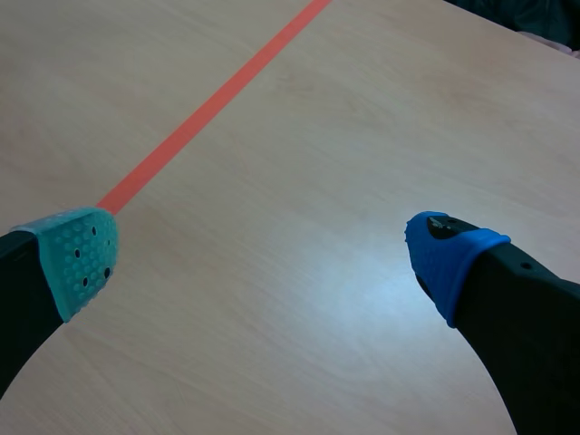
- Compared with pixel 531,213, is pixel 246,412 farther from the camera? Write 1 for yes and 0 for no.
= 0
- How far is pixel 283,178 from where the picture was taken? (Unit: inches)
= 13.6
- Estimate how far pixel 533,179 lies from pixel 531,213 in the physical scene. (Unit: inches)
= 1.8
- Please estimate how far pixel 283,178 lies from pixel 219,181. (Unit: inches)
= 2.4
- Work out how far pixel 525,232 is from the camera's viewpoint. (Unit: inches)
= 13.7
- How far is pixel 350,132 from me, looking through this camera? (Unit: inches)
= 15.0
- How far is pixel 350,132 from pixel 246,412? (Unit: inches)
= 11.0
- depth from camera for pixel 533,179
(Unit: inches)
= 15.0
